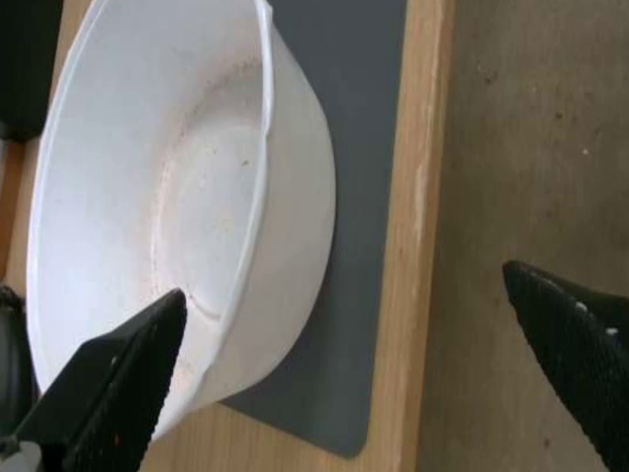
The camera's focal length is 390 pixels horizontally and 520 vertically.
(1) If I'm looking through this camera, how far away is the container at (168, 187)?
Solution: Approximately 12.0 inches
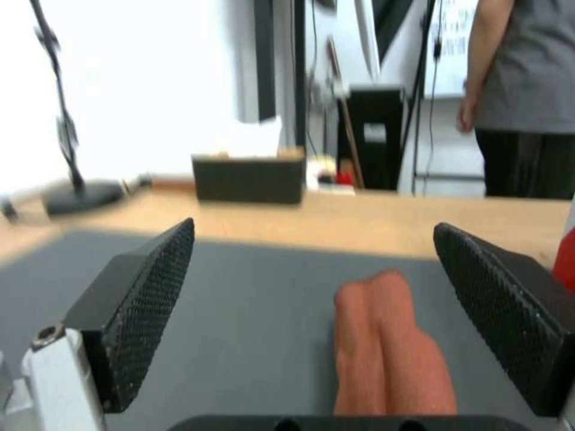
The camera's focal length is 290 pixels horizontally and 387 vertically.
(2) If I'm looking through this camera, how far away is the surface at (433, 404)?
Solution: Approximately 6.6 inches
